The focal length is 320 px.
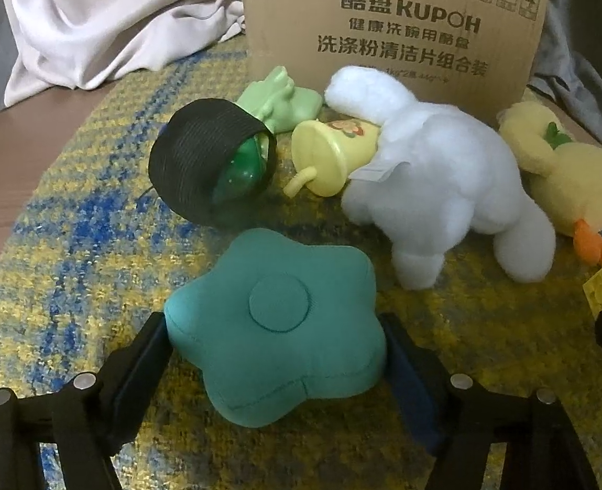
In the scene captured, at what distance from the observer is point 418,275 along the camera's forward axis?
0.438ft

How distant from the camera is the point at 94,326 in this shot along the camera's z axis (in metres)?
0.12

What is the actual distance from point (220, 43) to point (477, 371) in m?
0.45

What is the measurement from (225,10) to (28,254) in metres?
0.40

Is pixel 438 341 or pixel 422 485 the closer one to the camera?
pixel 422 485

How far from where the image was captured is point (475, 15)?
0.16m

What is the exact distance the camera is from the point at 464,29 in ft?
0.56

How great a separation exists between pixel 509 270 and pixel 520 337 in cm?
3.4

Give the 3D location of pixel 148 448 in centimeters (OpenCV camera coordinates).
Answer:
(-5.5, 7.8, 9.4)

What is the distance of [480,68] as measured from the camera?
0.636 feet

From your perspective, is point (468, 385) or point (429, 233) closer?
point (468, 385)

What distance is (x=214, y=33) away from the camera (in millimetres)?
346

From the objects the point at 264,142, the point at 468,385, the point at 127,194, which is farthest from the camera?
the point at 127,194

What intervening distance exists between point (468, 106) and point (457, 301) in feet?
0.58

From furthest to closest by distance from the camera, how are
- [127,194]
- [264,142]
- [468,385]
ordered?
[127,194]
[264,142]
[468,385]

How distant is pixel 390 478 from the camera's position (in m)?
0.09

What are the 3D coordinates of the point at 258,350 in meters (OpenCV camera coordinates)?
(-0.013, 0.034, 0.099)

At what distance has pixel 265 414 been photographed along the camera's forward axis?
0.300 ft

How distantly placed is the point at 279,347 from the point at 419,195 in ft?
0.24

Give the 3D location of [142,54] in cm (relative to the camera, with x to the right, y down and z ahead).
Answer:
(-18.7, -23.0, 30.6)

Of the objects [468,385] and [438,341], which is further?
[438,341]

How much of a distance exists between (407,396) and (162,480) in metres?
0.09

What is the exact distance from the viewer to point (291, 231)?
0.16 metres
